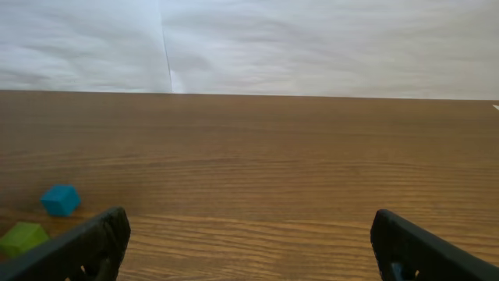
the blue cube @ (61, 200) lateral side relative to the gripper: left
the blue cube @ (61, 200) forward offset from the gripper tips along the gripper's axis: 16.0 centimetres
